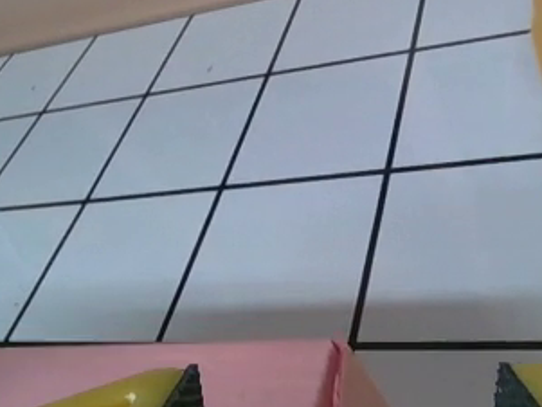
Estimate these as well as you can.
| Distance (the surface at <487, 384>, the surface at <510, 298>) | 3.8 cm |
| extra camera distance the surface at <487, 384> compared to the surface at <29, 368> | 5.0 cm |
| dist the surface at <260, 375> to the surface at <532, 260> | 15.5 cm |
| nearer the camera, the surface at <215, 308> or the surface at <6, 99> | The surface at <215, 308> |
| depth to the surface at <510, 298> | 28.5 cm |
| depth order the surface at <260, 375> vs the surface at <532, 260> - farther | The surface at <532, 260> |
